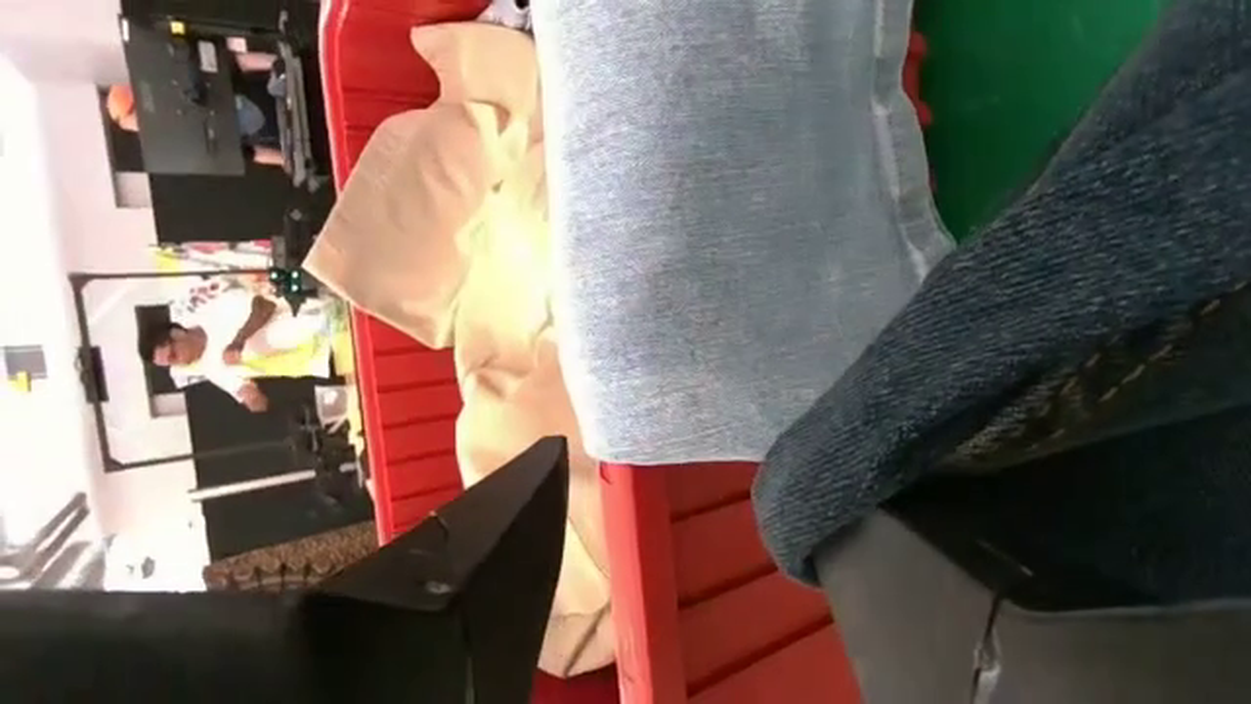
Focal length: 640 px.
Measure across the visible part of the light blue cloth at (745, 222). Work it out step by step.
True size ≈ 12.0 cm
Edge pixels: (554, 236), (934, 209)
Size in pixels = √((934 − 554)² + (236 − 209)²) = 381 px
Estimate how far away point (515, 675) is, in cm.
6.8
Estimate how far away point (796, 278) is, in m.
0.18
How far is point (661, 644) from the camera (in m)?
0.20
